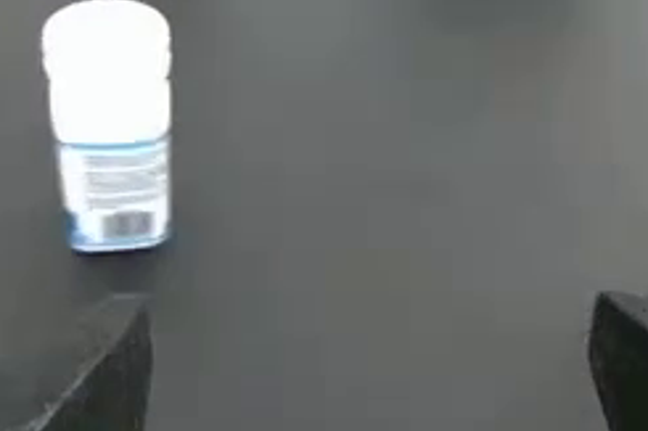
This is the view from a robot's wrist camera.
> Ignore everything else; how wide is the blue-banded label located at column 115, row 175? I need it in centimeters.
3.6 cm
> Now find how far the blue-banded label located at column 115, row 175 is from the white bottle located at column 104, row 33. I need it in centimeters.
4.9 cm
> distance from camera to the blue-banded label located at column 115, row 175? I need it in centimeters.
29.5 cm
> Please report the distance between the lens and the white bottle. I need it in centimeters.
27.9 cm
